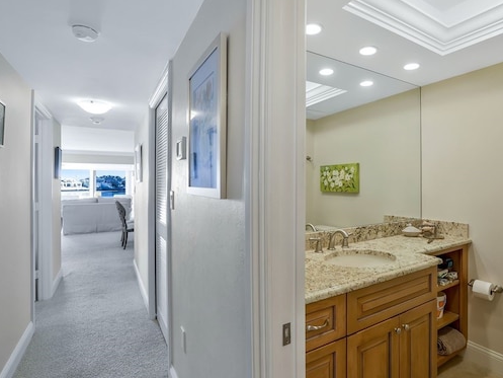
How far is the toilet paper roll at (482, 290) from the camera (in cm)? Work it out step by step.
Edges: (471, 290), (494, 297)
True span ≈ 17.2 cm
Span in the image = sqrt((494 - 471)^2 + (297 - 290)^2) = 24 px
Focal length ≈ 300 px
Depth = focal length * true span / span in the image = 300 * 17.2 / 24 = 215.0 cm
